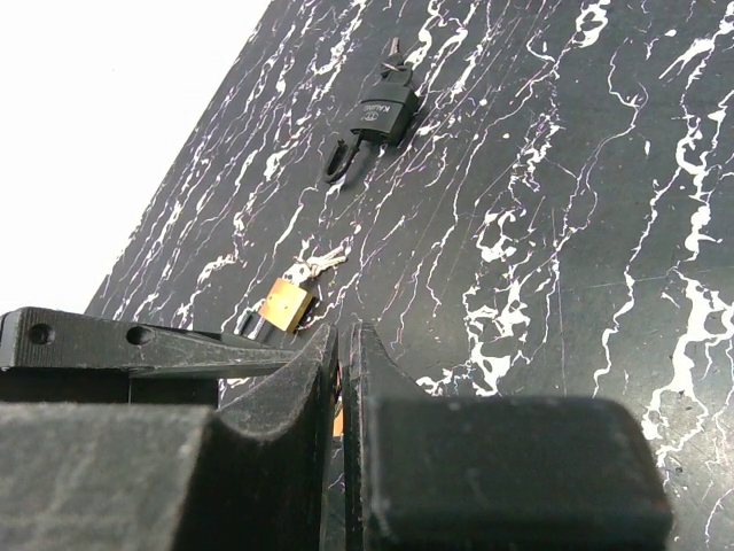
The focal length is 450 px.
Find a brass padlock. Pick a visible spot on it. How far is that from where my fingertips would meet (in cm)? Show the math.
Where the fingertips would meet: at (343, 330), depth ≈ 14.9 cm
Brass padlock: at (287, 304), depth ≈ 39.8 cm
Forward = object depth − fingertip depth = 39.8 − 14.9 = 24.9 cm
Right of the fingertips ≈ -6.3 cm
Down from the fingertips ≈ 0.5 cm
Total distance = √(forward² + right² + down²) = √(24.9² + (-6.3)² + 0.5²) = 25.7 cm
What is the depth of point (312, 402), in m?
0.083
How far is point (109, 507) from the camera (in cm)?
2.9
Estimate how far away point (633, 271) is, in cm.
26.3
